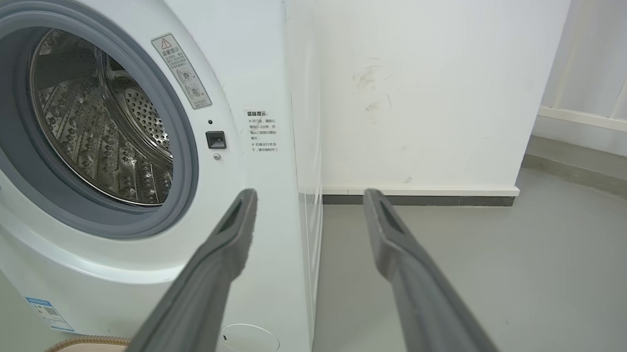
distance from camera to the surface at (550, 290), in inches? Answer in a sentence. In this image, the depth of the surface at (550, 290) is roughly 25.7 inches.
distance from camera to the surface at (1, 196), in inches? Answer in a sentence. In this image, the depth of the surface at (1, 196) is roughly 16.2 inches.
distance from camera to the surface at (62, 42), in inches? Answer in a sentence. In this image, the depth of the surface at (62, 42) is roughly 19.6 inches.
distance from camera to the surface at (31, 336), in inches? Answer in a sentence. In this image, the depth of the surface at (31, 336) is roughly 22.9 inches.
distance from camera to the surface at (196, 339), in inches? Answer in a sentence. In this image, the depth of the surface at (196, 339) is roughly 2.4 inches.
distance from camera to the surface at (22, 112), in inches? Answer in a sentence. In this image, the depth of the surface at (22, 112) is roughly 15.9 inches.
